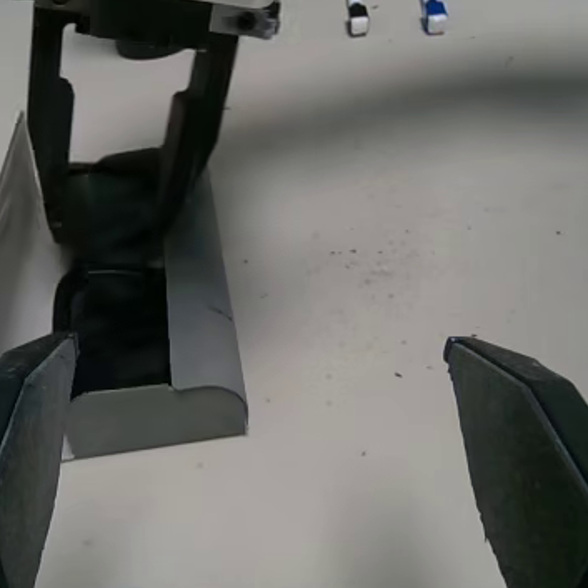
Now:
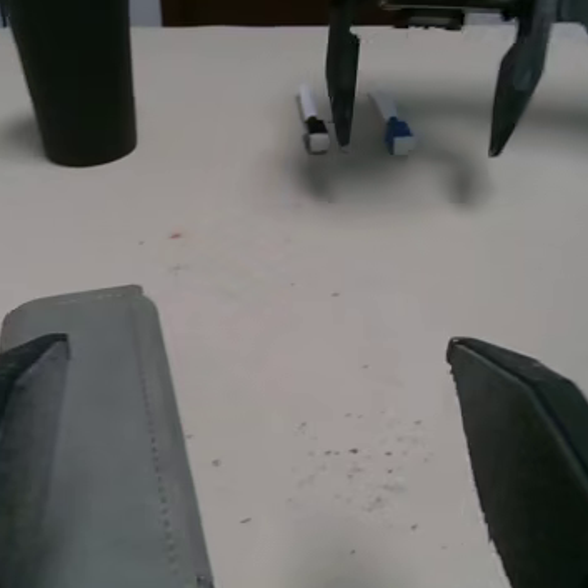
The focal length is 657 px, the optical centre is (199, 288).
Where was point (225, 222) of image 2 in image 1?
[270, 95]
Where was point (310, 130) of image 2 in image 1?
[352, 15]
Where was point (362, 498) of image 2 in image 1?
[355, 280]
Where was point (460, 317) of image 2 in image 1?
[460, 157]
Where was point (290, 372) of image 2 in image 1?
[311, 201]
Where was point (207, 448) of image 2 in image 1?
[241, 252]
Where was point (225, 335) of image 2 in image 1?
[262, 178]
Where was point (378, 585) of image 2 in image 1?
[358, 330]
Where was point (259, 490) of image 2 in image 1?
[277, 277]
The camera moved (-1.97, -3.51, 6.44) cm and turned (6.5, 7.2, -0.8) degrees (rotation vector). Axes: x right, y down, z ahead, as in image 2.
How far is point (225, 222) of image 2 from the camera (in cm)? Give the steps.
Match in image 1: (270, 95)
Lens distortion: small
Without the rotation = (270, 95) rotated by (-6.5, -7.2, 0.8) degrees = (188, 175)
Disparity in y = 175 − 222 = -47 px
Pixels from centre = 175 − 288 = -113 px
Depth = (focal length × move down − pixels from centre × move ahead) / disparity = (657 × (-3.51) − (-113) × 6.44) / (-47) = (-2306.07 − (-727.72)) / (-47) = -1578.35 / (-47) = 33.6 cm
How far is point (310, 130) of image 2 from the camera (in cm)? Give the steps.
Match in image 1: (352, 15)
Lens distortion: small
Without the rotation = (352, 15) rotated by (-6.5, -7.2, 0.8) degrees = (266, 105)
Disparity in x = 266 − 310 = -44 px
Pixels from centre = 266 − 199 = 67 px
Depth = (focal length × move right − pixels from centre × move ahead) / disparity = (657 × (-1.97) − 67 × 6.44) / (-44) = (-1294.29 − 431.48) / (-44) = -1725.77 / (-44) = 39.2 cm
